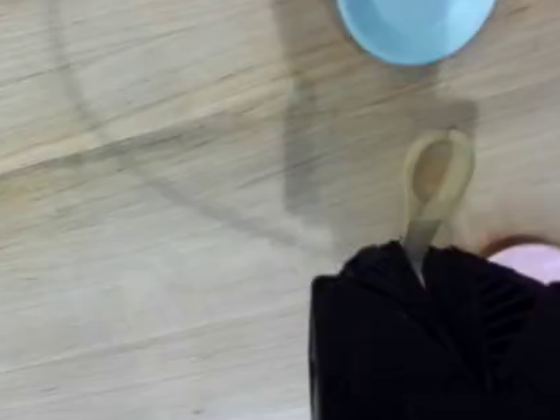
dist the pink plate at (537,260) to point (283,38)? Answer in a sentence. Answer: A string stretched from the pink plate at (537,260) to point (283,38) would measure 0.206m.
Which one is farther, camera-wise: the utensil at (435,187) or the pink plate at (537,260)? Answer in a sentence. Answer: Measured from the camera, the farther of the utensil at (435,187) and the pink plate at (537,260) is the pink plate.
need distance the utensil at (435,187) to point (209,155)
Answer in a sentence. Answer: A string stretched from the utensil at (435,187) to point (209,155) would measure 0.142m.
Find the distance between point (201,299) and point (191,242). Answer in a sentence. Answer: distance from point (201,299) to point (191,242) is roughly 0.043m
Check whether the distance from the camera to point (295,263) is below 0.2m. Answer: No
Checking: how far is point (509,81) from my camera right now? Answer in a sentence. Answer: Point (509,81) is at a depth of 0.265m.
